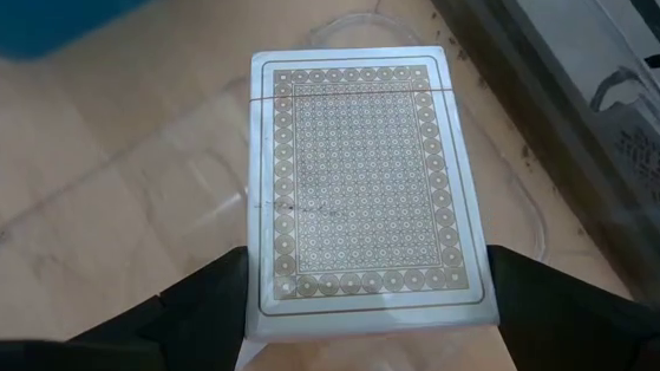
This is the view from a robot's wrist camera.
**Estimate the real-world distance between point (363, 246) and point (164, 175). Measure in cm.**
9.7 cm

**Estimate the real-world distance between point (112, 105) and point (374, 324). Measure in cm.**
13.9 cm

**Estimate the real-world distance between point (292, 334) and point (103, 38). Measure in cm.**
15.0 cm

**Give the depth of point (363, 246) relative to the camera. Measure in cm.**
10.0 cm

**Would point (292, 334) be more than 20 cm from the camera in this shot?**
no

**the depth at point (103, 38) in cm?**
16.3 cm

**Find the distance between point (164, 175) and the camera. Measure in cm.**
15.6 cm

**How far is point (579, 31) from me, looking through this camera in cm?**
14.6 cm

